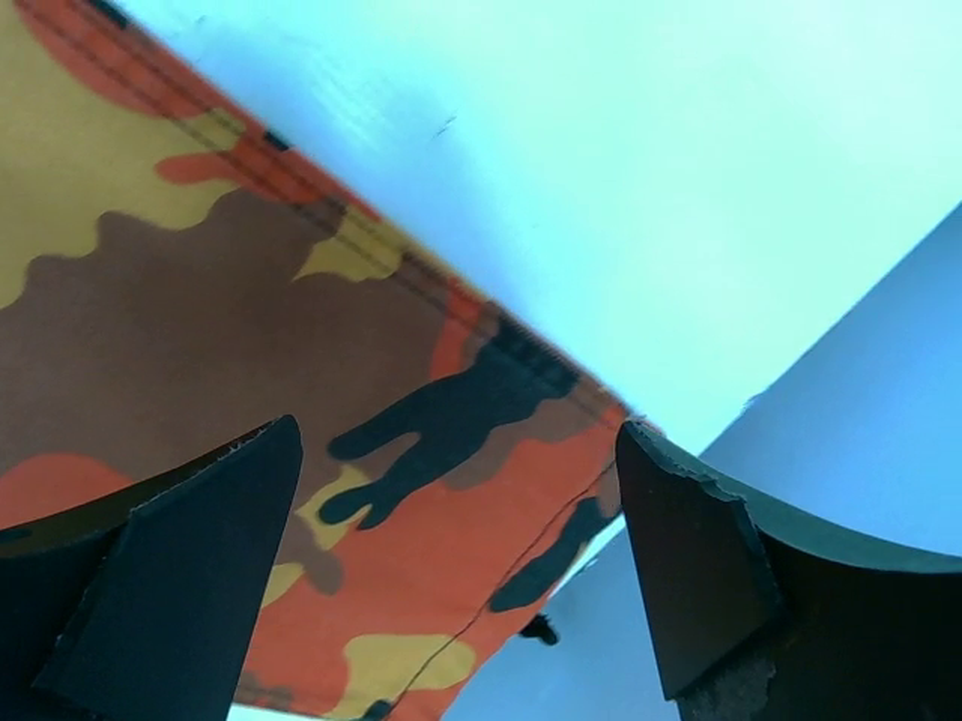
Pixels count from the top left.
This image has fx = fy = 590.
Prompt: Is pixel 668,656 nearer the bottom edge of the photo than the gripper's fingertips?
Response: yes

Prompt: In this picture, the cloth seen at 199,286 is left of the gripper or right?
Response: left

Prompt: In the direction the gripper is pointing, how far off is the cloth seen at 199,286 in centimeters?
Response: 3.4

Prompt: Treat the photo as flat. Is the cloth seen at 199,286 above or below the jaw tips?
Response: above

